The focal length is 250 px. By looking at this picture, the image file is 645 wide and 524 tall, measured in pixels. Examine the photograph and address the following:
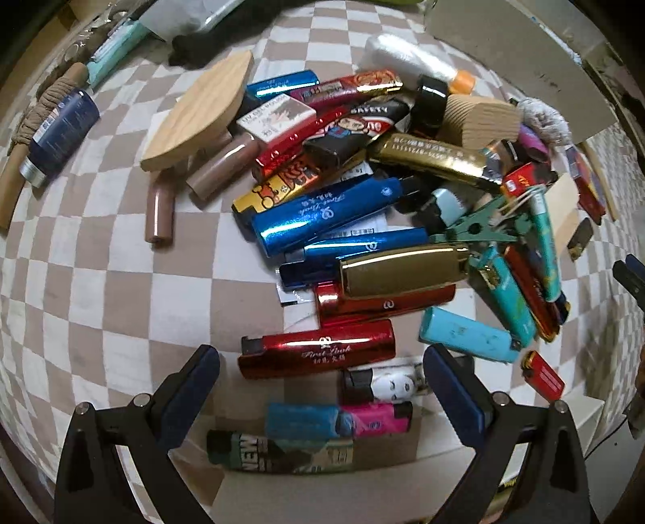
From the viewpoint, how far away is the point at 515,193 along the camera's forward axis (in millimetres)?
117

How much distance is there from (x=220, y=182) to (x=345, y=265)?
8.1 centimetres

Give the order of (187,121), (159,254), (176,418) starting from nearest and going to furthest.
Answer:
(176,418), (187,121), (159,254)

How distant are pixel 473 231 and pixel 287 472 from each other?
0.169m

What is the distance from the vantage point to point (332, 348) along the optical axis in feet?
0.382

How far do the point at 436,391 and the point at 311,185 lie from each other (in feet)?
0.376

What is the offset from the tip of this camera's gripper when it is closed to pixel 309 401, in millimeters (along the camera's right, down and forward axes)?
(-5, 31, -12)

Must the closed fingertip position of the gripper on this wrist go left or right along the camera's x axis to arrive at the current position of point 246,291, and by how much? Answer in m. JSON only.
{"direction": "left", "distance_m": 0.038}

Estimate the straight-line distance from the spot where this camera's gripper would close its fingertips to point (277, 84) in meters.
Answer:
0.172

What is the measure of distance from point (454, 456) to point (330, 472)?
85 millimetres

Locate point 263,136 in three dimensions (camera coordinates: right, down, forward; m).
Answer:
(-0.030, -0.075, 0.115)

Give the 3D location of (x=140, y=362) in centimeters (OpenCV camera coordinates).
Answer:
(-10.3, 5.0, 10.9)

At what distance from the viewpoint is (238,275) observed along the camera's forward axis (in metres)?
0.125

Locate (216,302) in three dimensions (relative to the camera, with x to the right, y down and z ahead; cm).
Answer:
(-5.5, 1.3, 12.2)

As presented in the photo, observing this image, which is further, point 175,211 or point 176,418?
point 175,211

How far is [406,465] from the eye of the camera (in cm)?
11.2

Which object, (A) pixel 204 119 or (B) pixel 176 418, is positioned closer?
(B) pixel 176 418

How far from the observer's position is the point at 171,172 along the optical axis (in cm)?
11.4

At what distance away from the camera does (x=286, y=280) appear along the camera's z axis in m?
0.120

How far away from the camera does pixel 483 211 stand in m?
0.118

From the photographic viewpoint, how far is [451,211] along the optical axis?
0.124m

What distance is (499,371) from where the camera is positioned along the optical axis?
0.127 meters

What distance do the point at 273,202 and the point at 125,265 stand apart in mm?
99

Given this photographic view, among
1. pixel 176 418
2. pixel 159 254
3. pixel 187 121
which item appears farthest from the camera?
pixel 159 254

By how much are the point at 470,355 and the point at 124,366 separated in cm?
20.7

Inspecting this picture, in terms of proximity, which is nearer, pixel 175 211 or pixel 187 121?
pixel 187 121

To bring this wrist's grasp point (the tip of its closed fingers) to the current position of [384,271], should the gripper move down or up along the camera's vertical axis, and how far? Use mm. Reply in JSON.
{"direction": "up", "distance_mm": 37}
